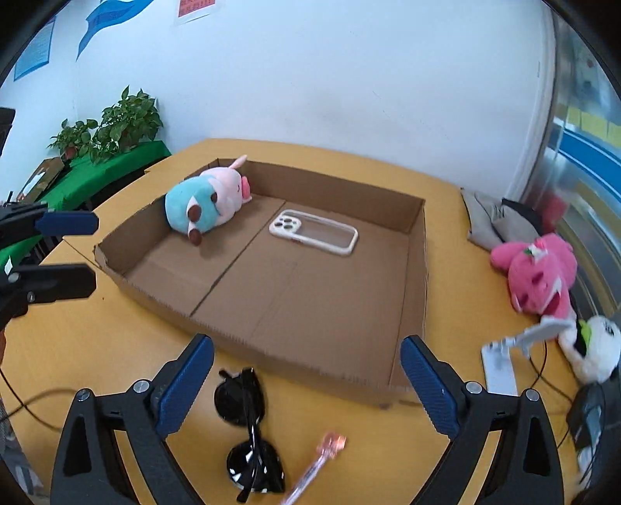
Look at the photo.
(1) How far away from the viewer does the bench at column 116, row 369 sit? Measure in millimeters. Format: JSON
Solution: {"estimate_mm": 215}
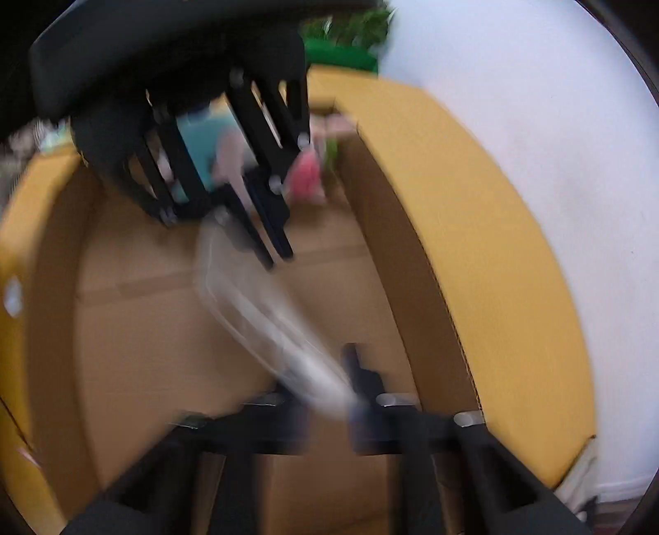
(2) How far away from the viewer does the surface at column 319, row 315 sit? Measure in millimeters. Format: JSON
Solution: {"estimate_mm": 222}
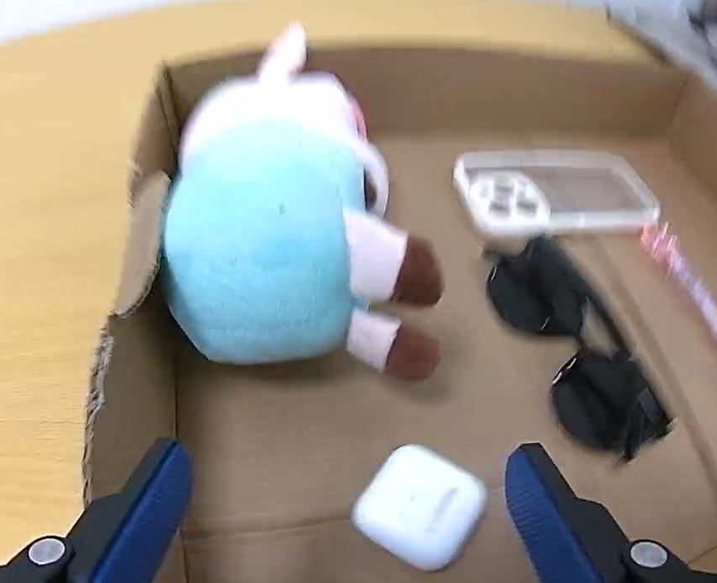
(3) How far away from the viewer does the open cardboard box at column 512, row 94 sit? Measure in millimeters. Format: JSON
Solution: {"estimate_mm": 368}
